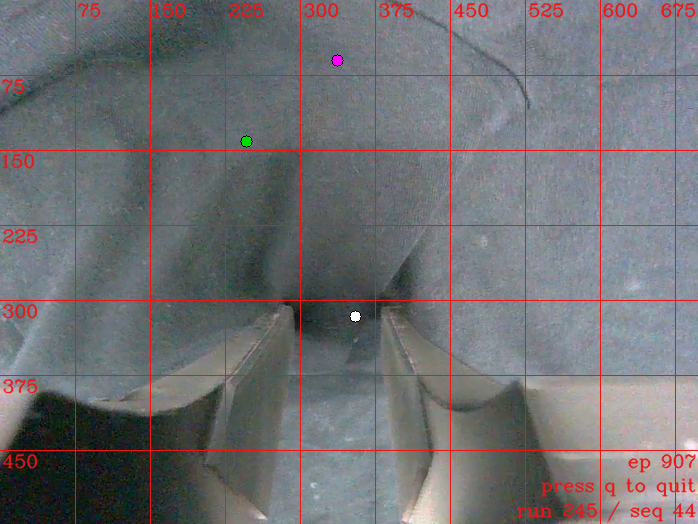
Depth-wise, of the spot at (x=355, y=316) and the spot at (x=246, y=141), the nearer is the spot at (x=246, y=141).
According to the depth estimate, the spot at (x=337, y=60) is 11.4 cm from the camera.
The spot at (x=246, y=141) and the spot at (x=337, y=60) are 3.3 cm apart.
